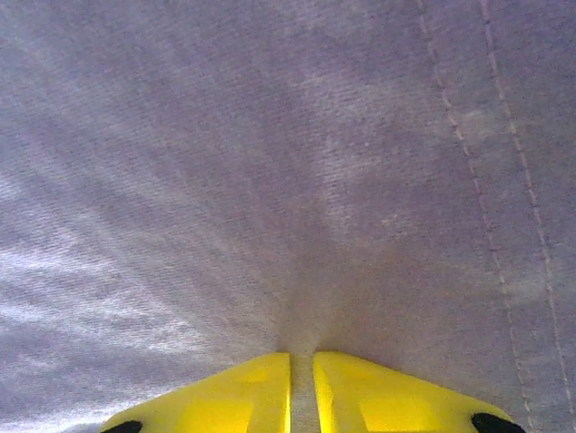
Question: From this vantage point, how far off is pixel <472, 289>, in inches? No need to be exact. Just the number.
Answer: 3

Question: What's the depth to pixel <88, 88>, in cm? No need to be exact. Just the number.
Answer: 7

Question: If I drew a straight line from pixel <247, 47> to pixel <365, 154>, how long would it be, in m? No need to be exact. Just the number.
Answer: 0.02

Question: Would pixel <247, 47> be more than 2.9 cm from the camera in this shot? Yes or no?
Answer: yes

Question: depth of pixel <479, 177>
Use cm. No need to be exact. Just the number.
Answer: 6

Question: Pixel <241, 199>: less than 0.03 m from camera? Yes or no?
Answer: no

